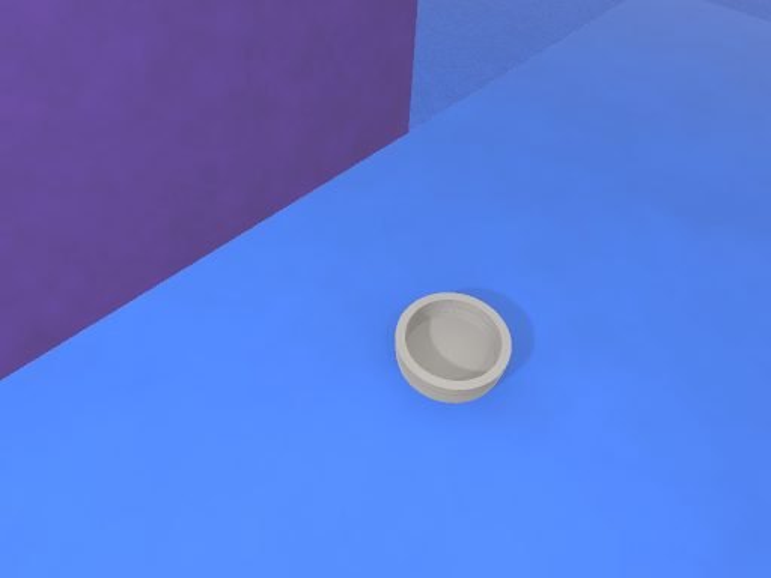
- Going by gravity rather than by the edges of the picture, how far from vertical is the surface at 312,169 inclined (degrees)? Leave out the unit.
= 0
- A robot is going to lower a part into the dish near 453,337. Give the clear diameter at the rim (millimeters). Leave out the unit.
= 48
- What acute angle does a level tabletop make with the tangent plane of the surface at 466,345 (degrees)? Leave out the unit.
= 0
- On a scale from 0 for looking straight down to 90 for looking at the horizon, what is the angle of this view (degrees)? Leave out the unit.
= 39
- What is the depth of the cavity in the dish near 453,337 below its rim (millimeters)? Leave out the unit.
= 14
